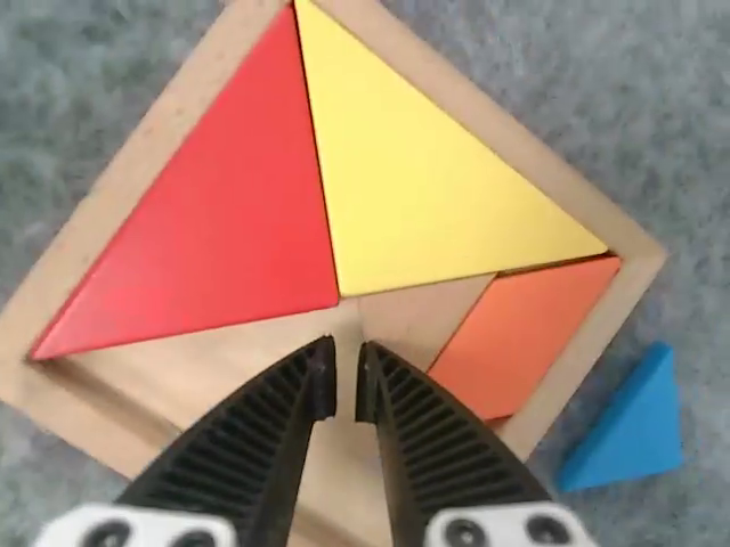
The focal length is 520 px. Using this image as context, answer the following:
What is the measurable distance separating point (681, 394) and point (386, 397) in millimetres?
98

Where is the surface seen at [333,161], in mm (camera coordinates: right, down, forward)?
(-6, -24, 119)

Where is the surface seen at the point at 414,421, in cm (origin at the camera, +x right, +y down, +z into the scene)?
(1.1, 2.9, 9.8)

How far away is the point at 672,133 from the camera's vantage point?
5.60 inches

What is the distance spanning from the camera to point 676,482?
0.150 meters

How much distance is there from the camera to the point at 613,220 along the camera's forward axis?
0.429ft

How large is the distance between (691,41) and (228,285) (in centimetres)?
14.0

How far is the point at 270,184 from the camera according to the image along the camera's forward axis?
4.64 inches

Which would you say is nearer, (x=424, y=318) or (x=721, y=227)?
(x=424, y=318)

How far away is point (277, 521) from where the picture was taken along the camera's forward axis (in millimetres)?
88

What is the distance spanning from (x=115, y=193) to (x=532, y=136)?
9.8 cm

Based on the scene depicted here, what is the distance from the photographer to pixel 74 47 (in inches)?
4.70

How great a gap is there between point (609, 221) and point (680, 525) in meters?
0.095

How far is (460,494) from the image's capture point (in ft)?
0.268

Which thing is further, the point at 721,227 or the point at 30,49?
the point at 721,227

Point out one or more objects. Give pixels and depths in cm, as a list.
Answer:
- tray floor [207, 369]: 12.6 cm
- large red triangle [218, 218]: 11.7 cm
- small blue triangle [633, 427]: 13.9 cm
- large yellow triangle [422, 194]: 12.2 cm

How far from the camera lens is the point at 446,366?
0.127m
